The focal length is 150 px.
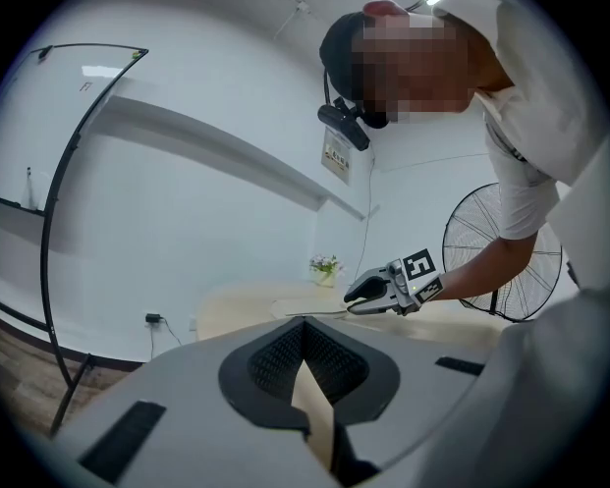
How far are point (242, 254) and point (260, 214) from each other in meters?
0.30

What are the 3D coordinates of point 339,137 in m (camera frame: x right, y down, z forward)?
(0.383, -1.167, 1.407)

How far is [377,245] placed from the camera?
156.4 cm

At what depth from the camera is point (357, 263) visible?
165.4 cm

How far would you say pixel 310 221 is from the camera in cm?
131.5

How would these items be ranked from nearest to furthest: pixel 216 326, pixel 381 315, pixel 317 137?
pixel 216 326
pixel 381 315
pixel 317 137

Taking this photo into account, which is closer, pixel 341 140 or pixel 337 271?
pixel 337 271

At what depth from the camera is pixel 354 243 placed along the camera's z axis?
1.61 m

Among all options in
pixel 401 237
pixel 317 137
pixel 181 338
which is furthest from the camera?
pixel 401 237

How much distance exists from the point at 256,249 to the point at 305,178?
2.105ft

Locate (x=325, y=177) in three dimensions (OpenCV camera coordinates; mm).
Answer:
(178, -572, 1199)

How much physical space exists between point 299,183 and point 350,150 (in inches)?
34.50

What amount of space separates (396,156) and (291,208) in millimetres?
1553

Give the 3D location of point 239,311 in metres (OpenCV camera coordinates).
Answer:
(-0.127, 0.132, 0.260)

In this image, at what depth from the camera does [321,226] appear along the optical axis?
1320mm

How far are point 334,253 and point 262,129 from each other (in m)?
1.18

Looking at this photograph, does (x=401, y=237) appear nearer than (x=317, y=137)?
No

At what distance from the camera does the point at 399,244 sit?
1.40 meters

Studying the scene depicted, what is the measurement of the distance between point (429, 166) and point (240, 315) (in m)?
2.06

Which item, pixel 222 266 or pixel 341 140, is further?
pixel 341 140

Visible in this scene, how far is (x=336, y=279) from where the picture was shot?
77.5 centimetres

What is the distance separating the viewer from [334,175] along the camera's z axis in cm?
128.6

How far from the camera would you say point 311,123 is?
1092mm
